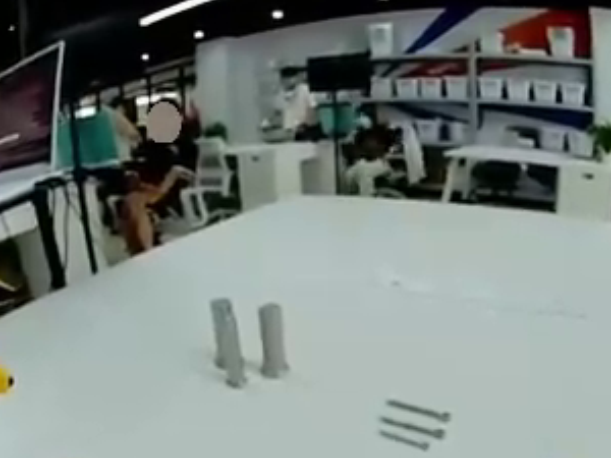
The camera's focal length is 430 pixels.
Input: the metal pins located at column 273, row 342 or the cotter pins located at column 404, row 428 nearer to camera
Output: The cotter pins
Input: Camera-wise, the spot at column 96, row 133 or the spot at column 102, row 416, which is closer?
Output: The spot at column 102, row 416
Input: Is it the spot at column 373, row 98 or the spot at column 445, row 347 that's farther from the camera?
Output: The spot at column 373, row 98
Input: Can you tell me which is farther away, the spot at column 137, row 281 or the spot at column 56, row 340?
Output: The spot at column 137, row 281
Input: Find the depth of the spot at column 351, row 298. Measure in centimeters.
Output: 52.8 cm
